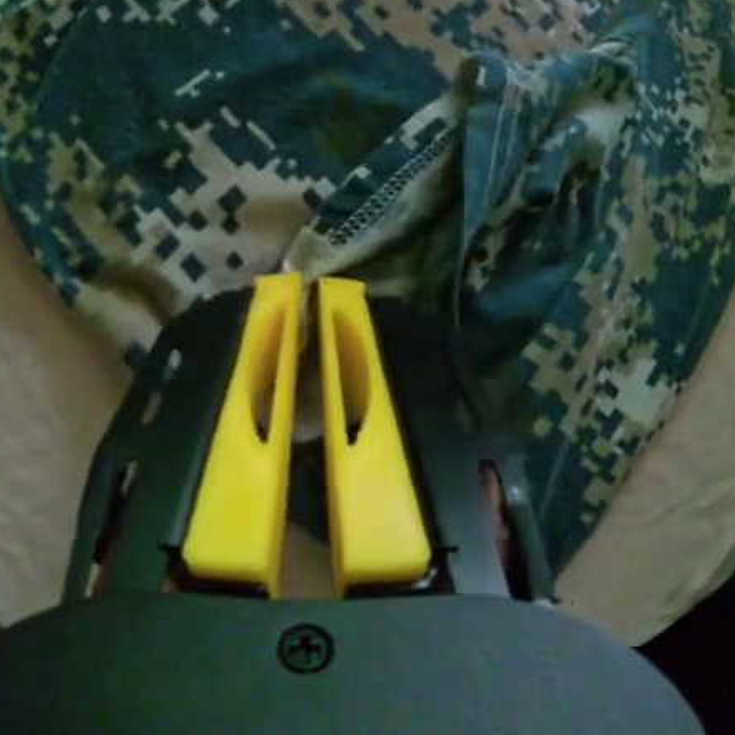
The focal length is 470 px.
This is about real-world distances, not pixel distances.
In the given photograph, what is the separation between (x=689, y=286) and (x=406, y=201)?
19.4cm

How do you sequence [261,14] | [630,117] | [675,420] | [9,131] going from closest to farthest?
[9,131], [261,14], [630,117], [675,420]

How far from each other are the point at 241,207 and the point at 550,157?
0.479 feet

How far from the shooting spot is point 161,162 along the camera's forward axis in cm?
17.2

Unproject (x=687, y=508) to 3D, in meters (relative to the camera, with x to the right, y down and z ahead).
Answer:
(0.235, 0.111, 0.299)

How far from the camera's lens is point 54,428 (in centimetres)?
18.5

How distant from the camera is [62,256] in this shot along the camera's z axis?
0.17 metres

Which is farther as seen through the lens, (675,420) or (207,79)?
(675,420)

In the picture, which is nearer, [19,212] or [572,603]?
[19,212]

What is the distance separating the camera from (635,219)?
0.23 meters

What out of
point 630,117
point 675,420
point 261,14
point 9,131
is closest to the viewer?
point 9,131

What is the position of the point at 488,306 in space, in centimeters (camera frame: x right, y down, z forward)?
(5.5, -2.6, 20.9)

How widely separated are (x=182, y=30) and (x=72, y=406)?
18.1 centimetres

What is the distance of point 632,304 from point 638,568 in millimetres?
194

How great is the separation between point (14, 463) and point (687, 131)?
428 millimetres

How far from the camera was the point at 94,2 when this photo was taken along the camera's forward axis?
148mm

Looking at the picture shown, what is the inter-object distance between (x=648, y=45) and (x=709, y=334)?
0.19 m

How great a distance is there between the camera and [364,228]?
19.4 centimetres

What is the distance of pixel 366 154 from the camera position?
19.5 centimetres

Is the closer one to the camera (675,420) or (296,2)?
(296,2)

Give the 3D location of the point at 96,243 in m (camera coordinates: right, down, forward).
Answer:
(-0.114, -0.049, 0.170)

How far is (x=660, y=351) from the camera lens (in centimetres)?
25.0

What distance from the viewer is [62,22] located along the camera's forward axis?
0.14 meters
